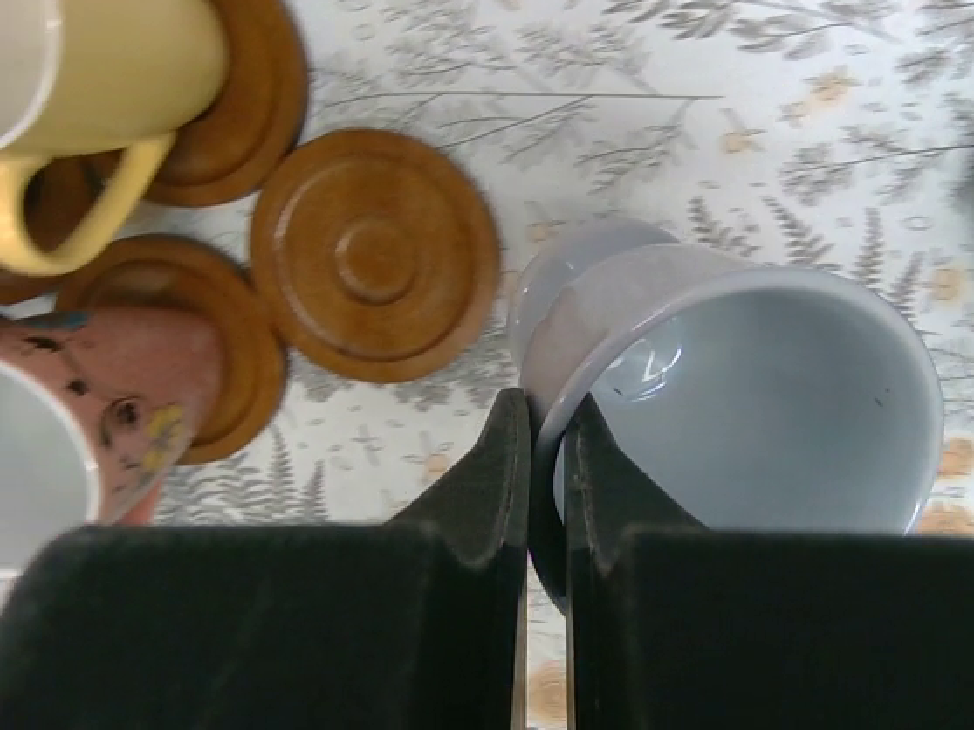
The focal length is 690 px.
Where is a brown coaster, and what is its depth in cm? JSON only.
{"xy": [374, 236], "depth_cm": 29.2}
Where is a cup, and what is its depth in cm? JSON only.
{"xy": [114, 56], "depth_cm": 19.8}
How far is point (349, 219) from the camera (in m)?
0.289
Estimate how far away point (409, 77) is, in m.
0.280
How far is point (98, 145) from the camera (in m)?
0.223
